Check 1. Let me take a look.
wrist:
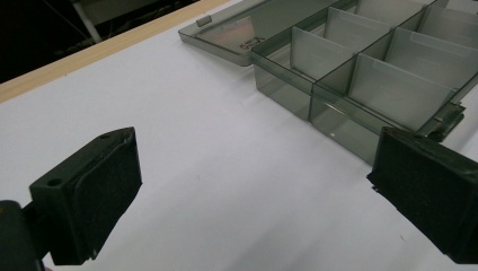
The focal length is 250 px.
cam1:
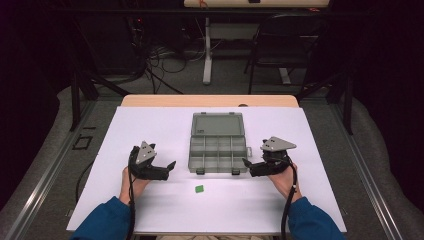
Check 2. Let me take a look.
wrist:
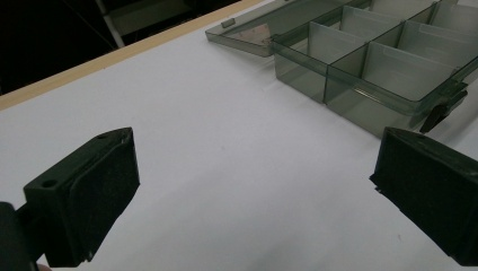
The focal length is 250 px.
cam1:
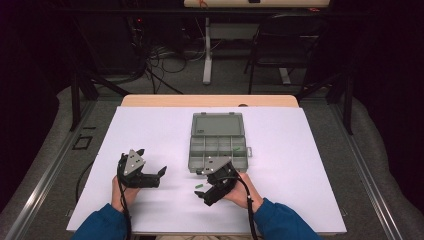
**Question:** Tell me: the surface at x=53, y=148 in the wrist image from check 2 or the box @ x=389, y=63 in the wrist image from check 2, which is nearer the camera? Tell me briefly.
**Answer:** the box @ x=389, y=63 in the wrist image from check 2

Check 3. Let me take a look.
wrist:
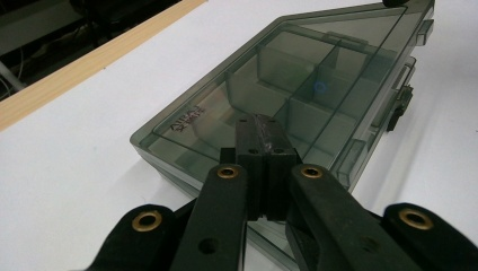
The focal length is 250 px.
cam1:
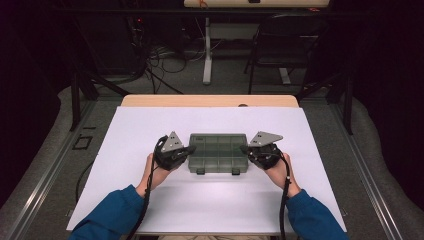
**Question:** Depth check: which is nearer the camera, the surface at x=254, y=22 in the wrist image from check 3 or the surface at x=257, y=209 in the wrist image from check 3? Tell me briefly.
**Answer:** The surface at x=257, y=209 in the wrist image from check 3, I think.

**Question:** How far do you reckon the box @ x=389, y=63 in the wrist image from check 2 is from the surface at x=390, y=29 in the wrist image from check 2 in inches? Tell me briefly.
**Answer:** Close to 1.5 in.

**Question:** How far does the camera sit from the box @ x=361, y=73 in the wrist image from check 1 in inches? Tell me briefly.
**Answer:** It's 7.2 in away.

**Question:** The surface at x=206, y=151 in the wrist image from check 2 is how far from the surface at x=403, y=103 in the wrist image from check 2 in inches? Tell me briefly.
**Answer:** Around 5.5 in.

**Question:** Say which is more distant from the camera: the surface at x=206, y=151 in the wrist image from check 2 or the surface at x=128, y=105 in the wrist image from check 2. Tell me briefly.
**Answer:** My answer is the surface at x=128, y=105 in the wrist image from check 2.

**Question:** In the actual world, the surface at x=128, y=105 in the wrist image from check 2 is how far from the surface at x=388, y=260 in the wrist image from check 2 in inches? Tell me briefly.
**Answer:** roughly 10.0 in

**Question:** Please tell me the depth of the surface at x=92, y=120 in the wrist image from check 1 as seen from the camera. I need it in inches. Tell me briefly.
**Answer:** Around 9.0 in.

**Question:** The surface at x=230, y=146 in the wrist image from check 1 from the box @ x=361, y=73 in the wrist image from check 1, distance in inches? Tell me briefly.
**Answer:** Approximately 4.4 in.

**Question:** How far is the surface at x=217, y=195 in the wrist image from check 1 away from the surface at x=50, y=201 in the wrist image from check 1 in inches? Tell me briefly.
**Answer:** Roughly 4.5 in.

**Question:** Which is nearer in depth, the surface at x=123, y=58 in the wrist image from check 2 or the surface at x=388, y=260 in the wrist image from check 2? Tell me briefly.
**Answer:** Pretty sure it's the surface at x=388, y=260 in the wrist image from check 2.

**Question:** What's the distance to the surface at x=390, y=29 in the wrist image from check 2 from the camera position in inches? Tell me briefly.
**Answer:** I'd say 8.1 in.

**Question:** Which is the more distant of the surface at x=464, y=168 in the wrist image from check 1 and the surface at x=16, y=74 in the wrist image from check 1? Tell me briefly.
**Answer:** The surface at x=16, y=74 in the wrist image from check 1, I'd say.

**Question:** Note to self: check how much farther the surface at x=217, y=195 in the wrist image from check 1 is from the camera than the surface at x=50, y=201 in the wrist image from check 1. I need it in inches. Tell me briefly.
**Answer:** The surface at x=217, y=195 in the wrist image from check 1 is 4.2 in farther back.

